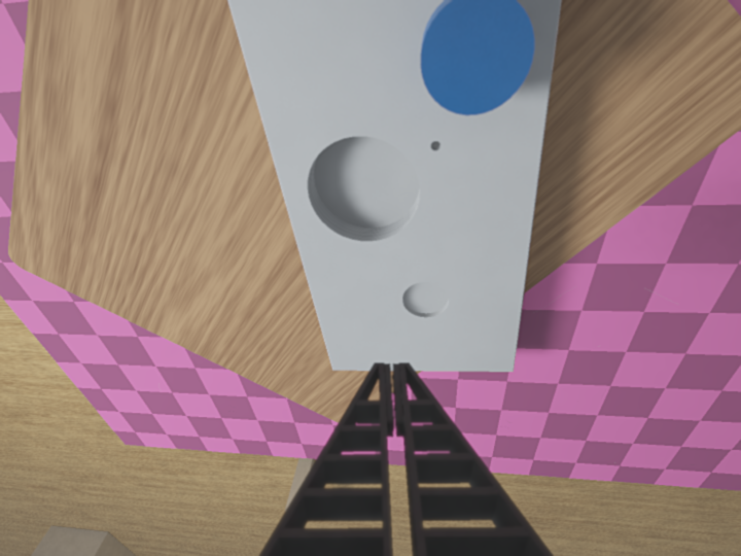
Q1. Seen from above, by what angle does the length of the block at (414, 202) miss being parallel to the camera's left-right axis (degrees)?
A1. 82

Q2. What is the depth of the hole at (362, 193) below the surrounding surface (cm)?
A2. 1.4

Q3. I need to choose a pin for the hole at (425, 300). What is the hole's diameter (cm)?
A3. 2.6

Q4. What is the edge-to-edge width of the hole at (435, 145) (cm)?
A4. 0.4

